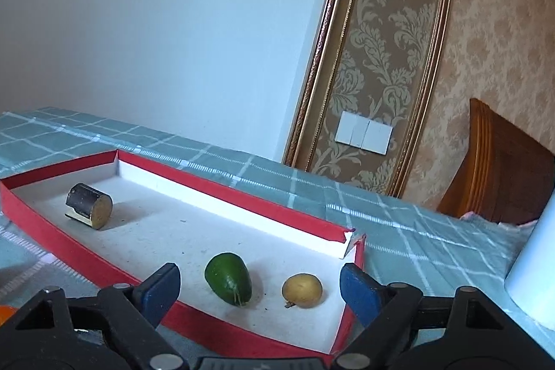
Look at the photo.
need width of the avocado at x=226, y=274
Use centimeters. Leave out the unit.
3.0
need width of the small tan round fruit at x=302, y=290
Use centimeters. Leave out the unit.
3.0
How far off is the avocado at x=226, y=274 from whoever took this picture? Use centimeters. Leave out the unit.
22.1
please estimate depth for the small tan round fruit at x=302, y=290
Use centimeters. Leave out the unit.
22.7
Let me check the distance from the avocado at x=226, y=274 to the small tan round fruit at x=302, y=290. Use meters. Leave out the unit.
0.057
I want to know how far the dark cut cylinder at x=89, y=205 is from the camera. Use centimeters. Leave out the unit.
24.4
